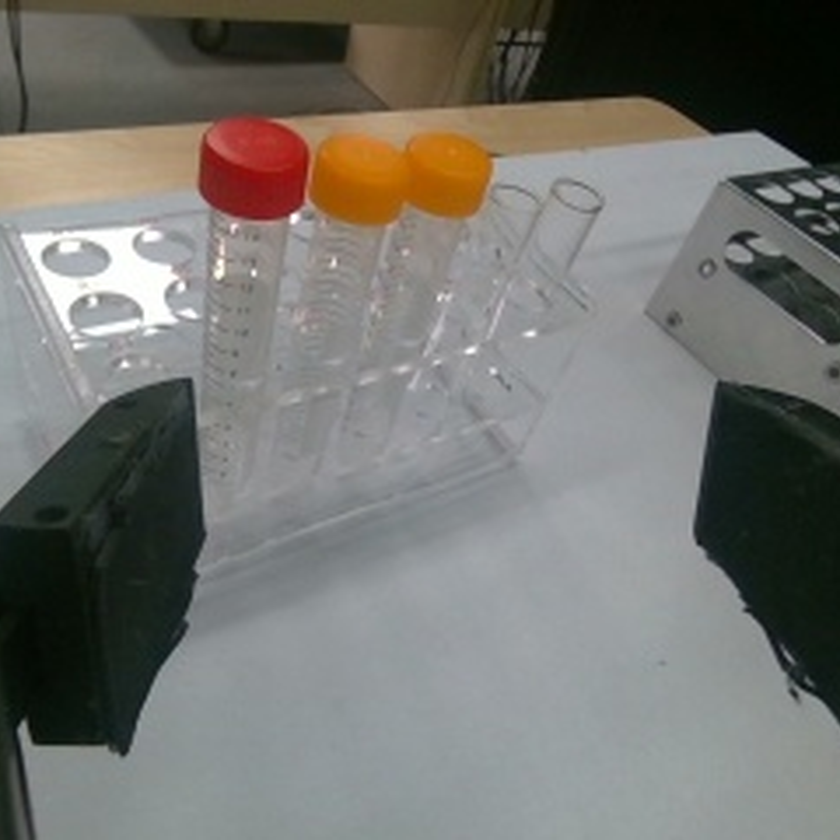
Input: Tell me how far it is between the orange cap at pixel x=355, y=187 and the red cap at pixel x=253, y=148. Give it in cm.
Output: 2.4 centimetres or so.
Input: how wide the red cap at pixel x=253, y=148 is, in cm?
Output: Best guess: 2.0 centimetres.
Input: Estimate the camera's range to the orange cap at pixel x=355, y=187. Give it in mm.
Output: The depth is 157 millimetres.
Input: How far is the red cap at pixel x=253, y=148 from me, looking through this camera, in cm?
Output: Approximately 14.3 centimetres.
